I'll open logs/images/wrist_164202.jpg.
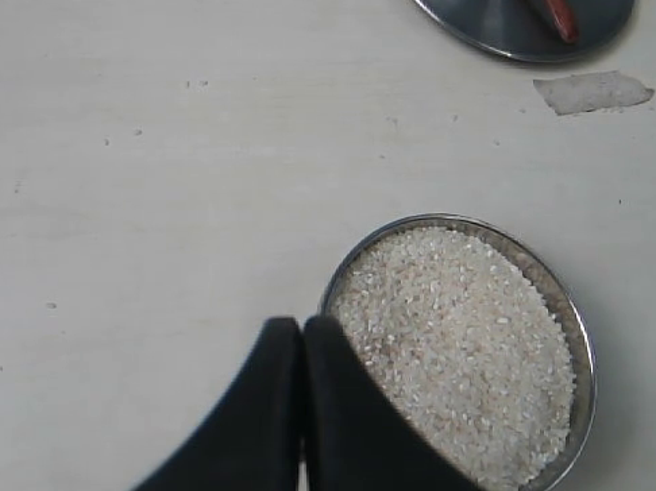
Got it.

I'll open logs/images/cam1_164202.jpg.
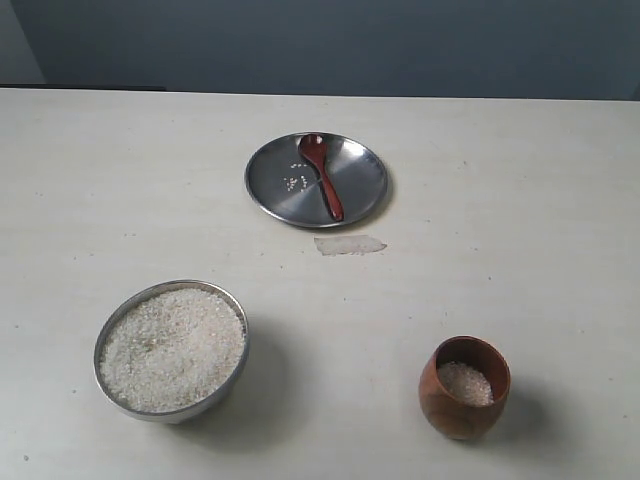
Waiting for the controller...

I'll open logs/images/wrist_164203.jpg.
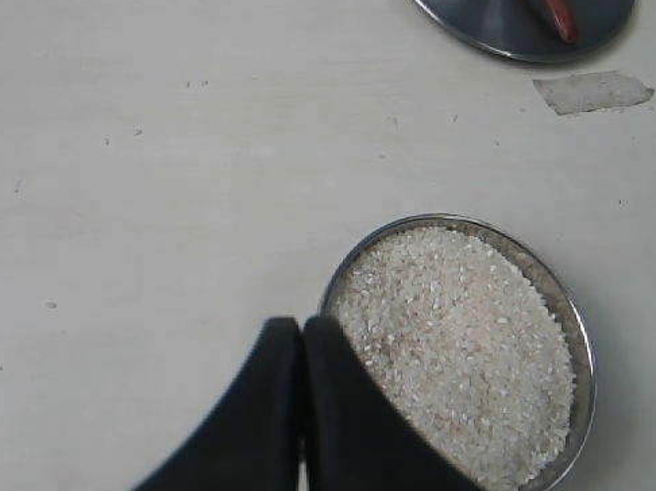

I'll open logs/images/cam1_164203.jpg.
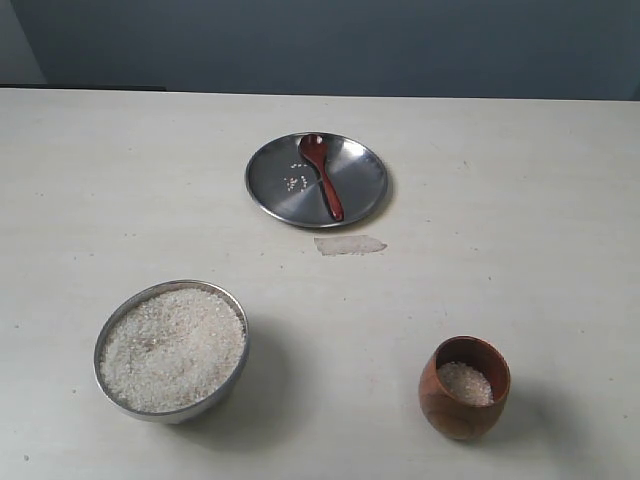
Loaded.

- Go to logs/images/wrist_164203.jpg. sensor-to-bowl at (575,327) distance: 36 cm
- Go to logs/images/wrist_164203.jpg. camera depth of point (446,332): 35 cm
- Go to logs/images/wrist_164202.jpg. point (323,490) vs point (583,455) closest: point (323,490)
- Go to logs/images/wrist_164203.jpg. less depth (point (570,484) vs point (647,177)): point (570,484)
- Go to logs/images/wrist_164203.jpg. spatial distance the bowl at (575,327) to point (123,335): 24 cm
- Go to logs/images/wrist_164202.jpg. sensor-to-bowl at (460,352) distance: 35 cm
